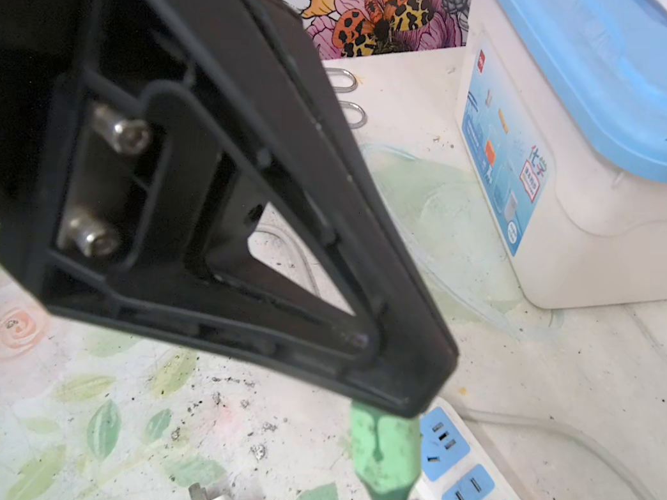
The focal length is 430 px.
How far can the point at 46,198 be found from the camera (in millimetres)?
89

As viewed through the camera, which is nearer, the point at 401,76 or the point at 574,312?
the point at 574,312

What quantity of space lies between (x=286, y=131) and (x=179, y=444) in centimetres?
27.1

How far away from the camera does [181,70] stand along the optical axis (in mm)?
79

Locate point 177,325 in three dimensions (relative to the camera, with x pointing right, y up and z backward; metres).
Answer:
(-0.031, -0.015, -0.092)

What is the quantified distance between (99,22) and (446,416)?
0.262 meters

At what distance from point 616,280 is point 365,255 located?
338 millimetres

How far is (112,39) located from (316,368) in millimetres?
62

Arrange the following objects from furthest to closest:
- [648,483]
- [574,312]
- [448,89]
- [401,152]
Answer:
[448,89], [401,152], [574,312], [648,483]

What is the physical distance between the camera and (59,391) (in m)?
0.315

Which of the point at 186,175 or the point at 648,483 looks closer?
the point at 186,175

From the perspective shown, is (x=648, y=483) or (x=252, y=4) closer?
(x=252, y=4)

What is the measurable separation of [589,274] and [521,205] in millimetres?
78

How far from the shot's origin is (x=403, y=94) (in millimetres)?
555

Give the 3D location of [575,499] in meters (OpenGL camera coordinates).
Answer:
(0.167, -0.161, -0.264)

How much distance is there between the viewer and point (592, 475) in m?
0.274

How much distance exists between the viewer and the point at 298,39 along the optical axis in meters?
0.103

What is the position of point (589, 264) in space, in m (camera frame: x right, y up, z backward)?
(0.197, -0.010, -0.306)

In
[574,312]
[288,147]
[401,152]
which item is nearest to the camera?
[288,147]

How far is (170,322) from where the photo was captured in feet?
0.301

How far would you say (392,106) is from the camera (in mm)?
539

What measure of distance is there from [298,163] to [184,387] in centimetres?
27.9

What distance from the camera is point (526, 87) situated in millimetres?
332
